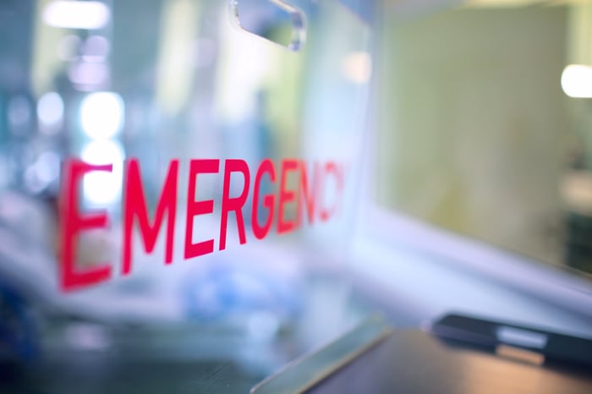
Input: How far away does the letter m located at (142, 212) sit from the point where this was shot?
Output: About 70.0 centimetres.
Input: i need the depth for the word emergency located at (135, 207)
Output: 69.4 centimetres or so.
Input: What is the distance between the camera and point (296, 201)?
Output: Its depth is about 89.6 centimetres.
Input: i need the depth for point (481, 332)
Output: About 96.5 centimetres from the camera.
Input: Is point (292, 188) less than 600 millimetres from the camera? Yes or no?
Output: no
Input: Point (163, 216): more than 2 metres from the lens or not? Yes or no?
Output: no
